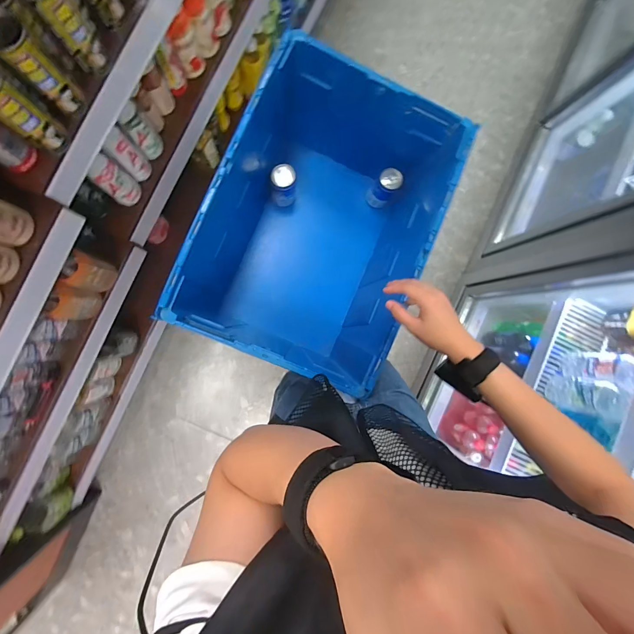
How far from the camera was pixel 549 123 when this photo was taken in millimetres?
1185

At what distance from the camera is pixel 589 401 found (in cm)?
75.6

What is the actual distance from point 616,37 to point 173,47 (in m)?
1.743

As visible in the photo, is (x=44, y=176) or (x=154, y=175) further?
(x=154, y=175)

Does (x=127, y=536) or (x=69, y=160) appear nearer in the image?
(x=69, y=160)

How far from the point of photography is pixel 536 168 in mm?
1187

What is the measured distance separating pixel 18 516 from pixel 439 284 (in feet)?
5.149

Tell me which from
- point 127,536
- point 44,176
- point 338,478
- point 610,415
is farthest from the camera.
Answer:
point 127,536

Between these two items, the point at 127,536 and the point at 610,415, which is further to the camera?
the point at 127,536

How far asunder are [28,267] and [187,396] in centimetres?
78.1

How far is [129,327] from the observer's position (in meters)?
1.001

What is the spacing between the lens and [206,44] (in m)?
0.797

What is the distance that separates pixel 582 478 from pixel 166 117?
106.3 centimetres

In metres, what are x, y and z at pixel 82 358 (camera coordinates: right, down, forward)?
(-0.604, 0.108, 0.818)

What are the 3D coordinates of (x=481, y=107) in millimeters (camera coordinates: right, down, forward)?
(745, -952, 1439)

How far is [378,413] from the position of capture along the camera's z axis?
470mm

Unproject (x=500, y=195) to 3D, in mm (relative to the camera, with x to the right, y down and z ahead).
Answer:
(751, -497, 1299)

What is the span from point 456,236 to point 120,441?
1552 millimetres

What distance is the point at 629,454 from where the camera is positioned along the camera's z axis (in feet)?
1.926

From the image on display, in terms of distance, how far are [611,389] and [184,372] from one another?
129.5 cm

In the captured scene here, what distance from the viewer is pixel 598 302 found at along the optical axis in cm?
91.2

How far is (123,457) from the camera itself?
1.205 meters

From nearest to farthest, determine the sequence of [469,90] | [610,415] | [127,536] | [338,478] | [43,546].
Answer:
[338,478] < [610,415] < [43,546] < [127,536] < [469,90]
